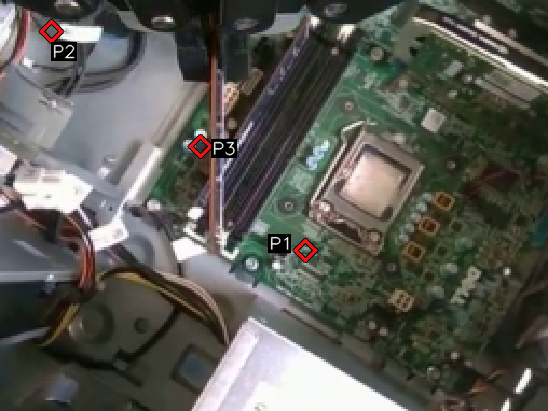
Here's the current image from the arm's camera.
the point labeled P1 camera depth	13.8in
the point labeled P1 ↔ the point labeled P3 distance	3.6in
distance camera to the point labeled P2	14.9in
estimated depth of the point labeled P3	13.8in
